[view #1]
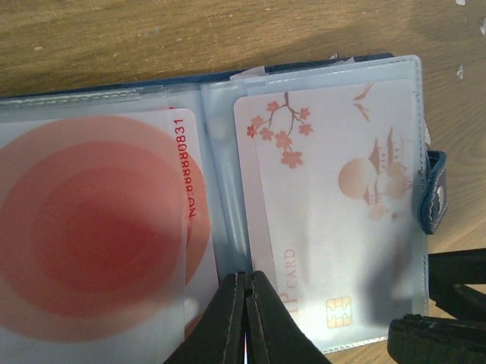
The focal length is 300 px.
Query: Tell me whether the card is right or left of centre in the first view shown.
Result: right
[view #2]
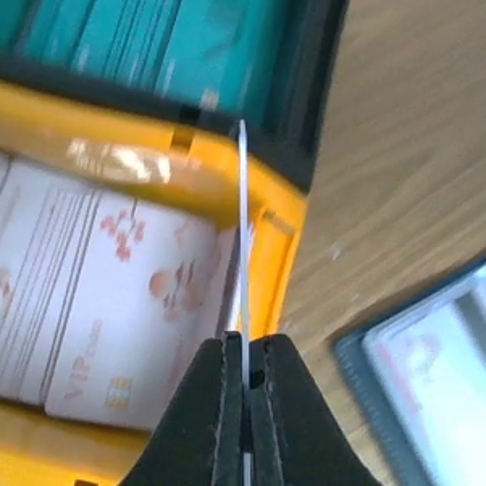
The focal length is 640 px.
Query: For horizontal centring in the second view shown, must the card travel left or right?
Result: right
